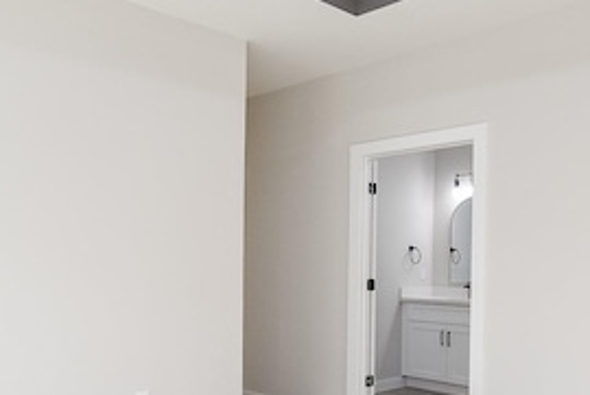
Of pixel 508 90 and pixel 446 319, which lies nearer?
pixel 508 90

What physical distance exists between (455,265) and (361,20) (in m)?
3.11

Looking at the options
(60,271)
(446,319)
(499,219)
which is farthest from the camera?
(446,319)

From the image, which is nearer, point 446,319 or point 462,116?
point 462,116

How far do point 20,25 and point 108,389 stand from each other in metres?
1.96

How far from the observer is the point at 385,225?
600 cm

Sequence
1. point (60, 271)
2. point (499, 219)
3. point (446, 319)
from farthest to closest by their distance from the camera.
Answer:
point (446, 319) → point (499, 219) → point (60, 271)

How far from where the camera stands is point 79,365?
3235 millimetres

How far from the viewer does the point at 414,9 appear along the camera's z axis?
12.5 feet

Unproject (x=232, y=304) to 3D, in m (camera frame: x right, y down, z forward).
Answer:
(-0.41, 0.71, 4.04)

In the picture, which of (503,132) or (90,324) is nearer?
(90,324)

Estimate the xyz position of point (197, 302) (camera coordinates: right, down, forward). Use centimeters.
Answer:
(-61, 67, 384)

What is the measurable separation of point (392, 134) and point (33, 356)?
9.16ft

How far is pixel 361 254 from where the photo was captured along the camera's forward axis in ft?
15.4

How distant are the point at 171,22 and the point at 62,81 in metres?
0.83

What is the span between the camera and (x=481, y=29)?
4.09 metres

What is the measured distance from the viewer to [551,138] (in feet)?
12.4

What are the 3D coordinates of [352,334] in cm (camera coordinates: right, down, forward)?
(43, 104, 463)

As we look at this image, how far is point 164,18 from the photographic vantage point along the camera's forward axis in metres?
3.81

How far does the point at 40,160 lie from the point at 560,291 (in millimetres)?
2949

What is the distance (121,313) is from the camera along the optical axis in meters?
3.45

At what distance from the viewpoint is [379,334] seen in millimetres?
5868

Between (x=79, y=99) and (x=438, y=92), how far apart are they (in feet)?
7.52
